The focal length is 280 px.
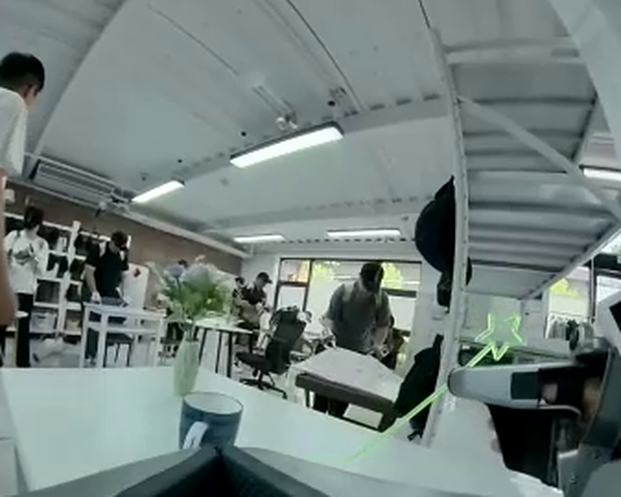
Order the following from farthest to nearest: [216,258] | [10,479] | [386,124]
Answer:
[216,258], [386,124], [10,479]

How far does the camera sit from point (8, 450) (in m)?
0.670

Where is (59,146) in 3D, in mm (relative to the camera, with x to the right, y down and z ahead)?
(-3579, -1834, 3142)

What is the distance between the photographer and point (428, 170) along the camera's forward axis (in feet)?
12.899

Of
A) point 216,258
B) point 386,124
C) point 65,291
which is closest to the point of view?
point 386,124

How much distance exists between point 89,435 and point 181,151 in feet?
13.915

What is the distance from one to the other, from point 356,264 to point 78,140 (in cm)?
518.2

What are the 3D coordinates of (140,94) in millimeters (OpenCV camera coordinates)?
(-1691, -1807, 2612)

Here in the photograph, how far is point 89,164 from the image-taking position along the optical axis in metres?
3.797

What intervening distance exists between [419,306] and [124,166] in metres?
5.989

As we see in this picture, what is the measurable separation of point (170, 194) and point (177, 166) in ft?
3.470

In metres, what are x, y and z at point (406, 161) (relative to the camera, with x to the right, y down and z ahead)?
(1.259, -1.141, 3.817)

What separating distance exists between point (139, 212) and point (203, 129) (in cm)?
261.1

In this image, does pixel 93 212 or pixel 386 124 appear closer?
pixel 386 124

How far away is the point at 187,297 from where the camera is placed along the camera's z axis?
0.580 meters

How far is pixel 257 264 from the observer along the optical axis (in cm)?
585.0

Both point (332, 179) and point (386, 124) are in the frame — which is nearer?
point (386, 124)

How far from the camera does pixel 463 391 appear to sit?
227 millimetres

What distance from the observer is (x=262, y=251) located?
19.347ft

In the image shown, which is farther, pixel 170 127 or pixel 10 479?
pixel 170 127

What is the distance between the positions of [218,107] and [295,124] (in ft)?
3.328

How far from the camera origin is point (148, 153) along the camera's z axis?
375.8 centimetres

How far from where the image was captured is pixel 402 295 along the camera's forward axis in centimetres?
574.4
